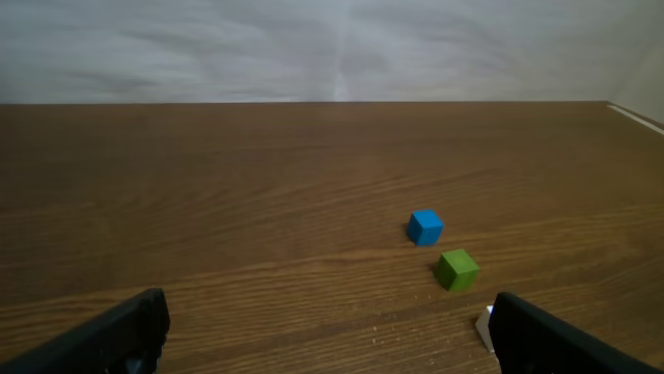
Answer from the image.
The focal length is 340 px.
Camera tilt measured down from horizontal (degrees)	36°
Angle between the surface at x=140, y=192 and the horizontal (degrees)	0°
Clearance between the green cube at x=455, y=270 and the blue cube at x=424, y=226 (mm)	35 mm
